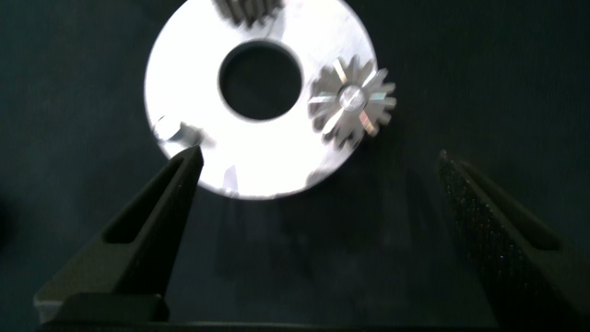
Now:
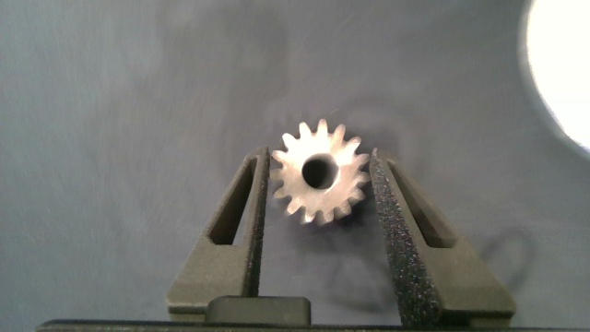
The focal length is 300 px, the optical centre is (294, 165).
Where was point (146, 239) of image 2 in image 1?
out of view
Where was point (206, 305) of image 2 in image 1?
on the gripper
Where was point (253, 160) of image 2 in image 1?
on the gripper
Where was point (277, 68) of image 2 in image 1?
out of view
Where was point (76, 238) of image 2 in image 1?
out of view
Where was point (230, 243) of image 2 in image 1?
on the gripper
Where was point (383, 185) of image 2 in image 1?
on the gripper
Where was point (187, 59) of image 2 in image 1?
out of view
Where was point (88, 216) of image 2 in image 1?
out of view
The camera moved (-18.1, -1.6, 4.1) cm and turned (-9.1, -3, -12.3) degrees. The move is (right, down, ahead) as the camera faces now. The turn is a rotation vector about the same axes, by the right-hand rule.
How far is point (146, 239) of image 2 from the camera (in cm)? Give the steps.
In image 1: out of view, so can't triangulate
Depth ≈ 16.0 cm
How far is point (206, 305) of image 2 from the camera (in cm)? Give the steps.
In image 1: it moves with the camera, so can't triangulate
Depth ≈ 6.4 cm
